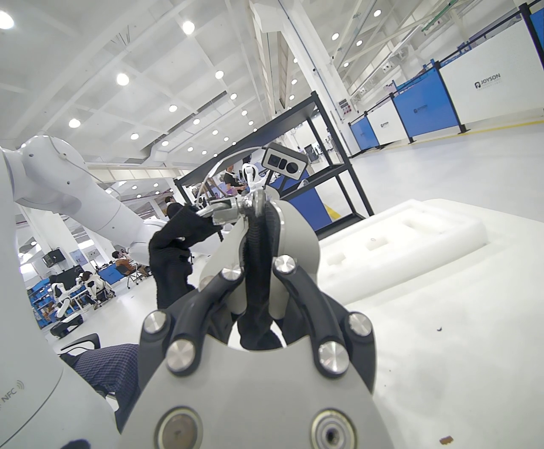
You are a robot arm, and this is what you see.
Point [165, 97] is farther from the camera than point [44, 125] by 1.2 m.
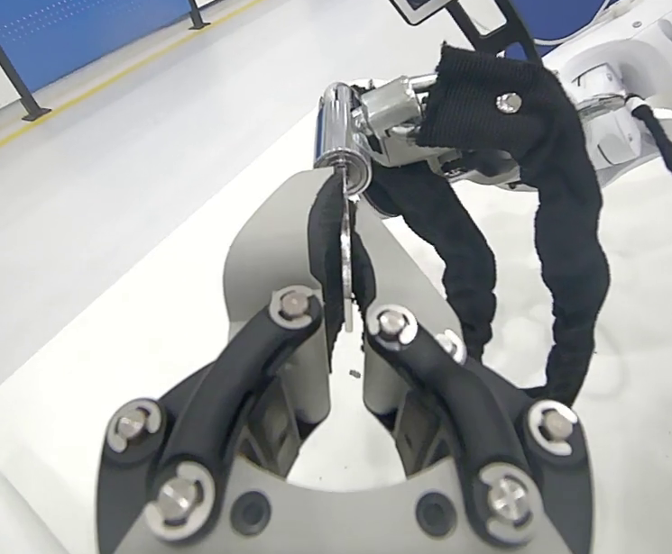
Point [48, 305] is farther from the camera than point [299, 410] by 1.3 m.
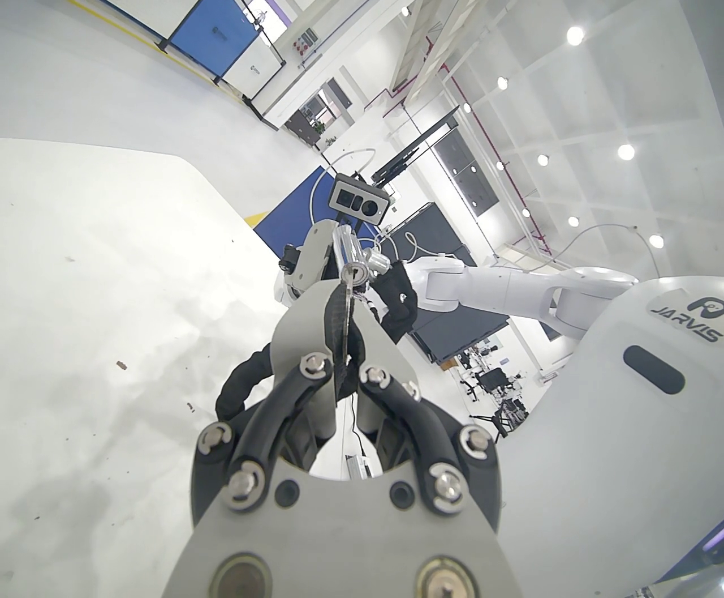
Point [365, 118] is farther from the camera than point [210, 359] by 5.9 m.
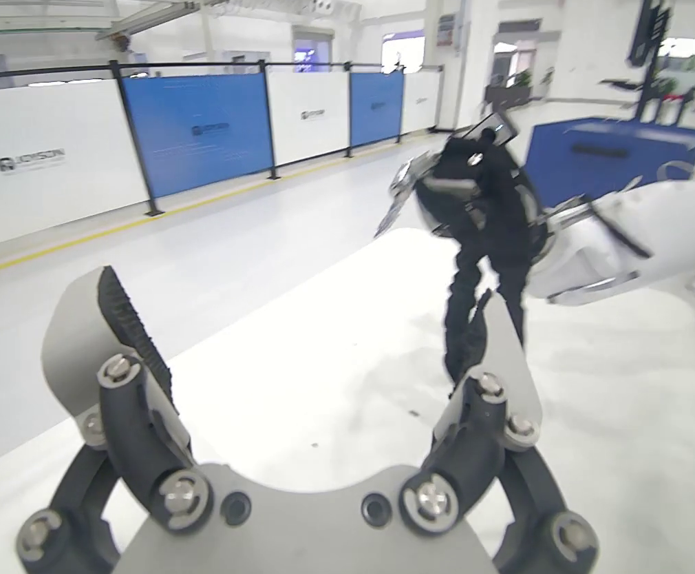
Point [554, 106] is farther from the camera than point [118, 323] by 5.6 m.
